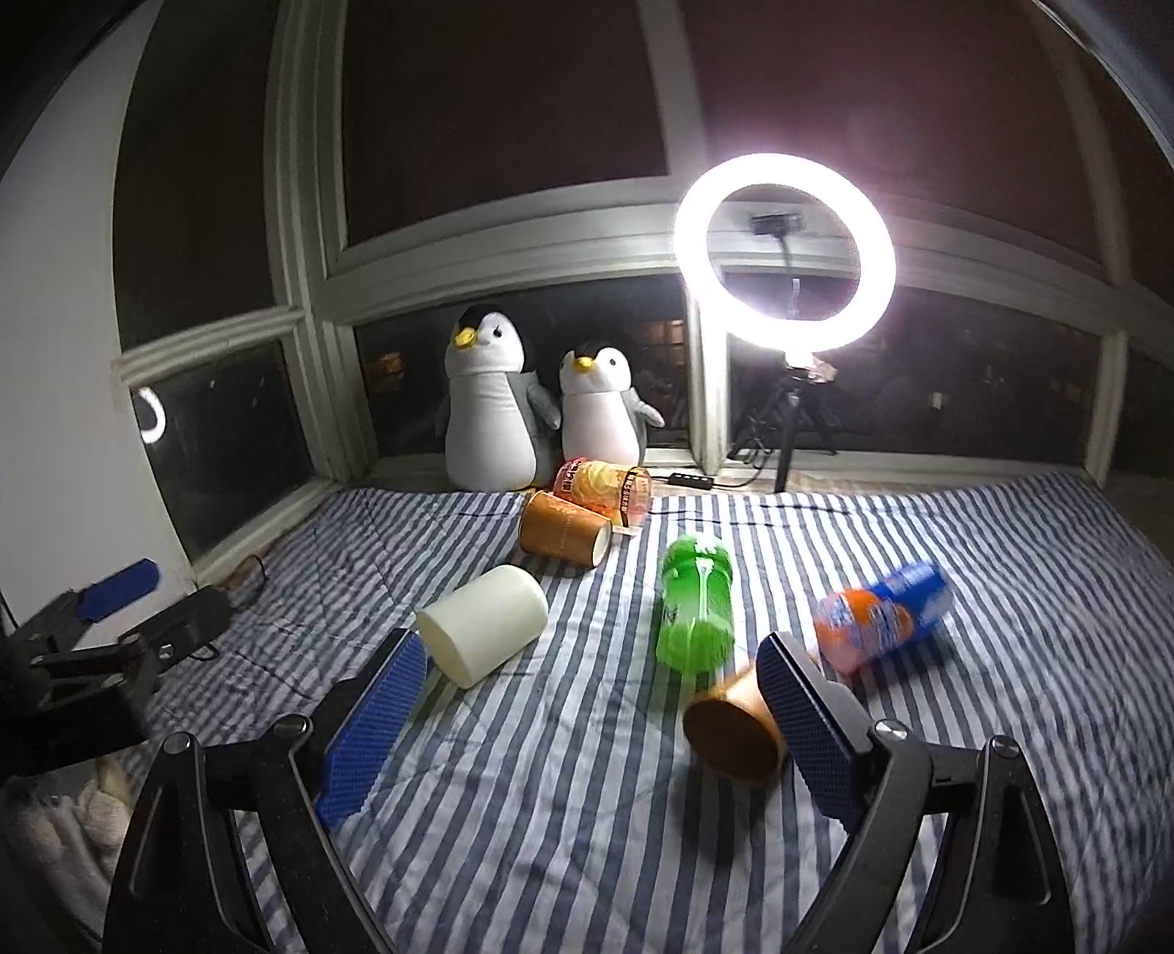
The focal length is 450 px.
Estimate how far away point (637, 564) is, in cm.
48.7
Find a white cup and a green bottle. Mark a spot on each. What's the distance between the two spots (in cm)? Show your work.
White cup: at (478, 624), depth ≈ 33.6 cm
Green bottle: at (695, 641), depth ≈ 32.0 cm
Gap across the image ≈ 16.4 cm
Depth gap = 33.6 - 32.0 = 1.6 cm
Distance = sqrt(gap across the image^2 + depth gap^2) = sqrt(16.4^2 + 1.6^2) = 16.5 cm
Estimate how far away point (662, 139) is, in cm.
48.6
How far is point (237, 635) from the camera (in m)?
0.411
